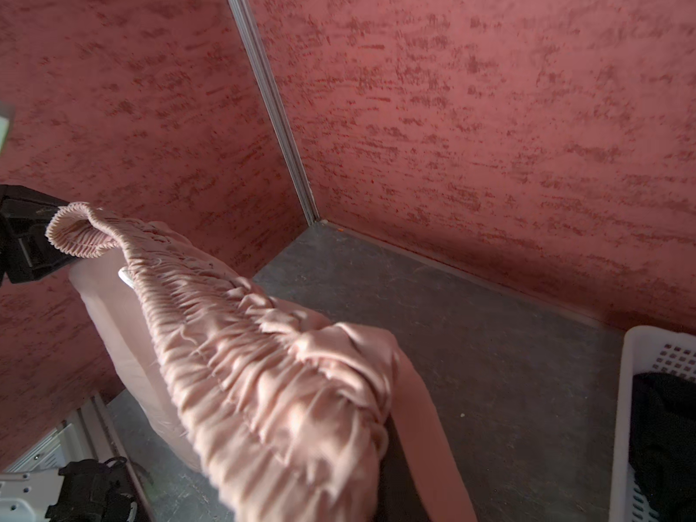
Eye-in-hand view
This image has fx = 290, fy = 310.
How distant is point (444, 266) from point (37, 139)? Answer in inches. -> about 33.8 in
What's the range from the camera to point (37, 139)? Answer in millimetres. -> about 532 mm
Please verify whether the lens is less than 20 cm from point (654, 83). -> no
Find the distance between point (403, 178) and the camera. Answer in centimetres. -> about 69.1 cm
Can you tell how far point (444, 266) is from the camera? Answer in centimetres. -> about 75.8 cm
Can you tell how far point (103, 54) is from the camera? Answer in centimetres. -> about 55.7 cm
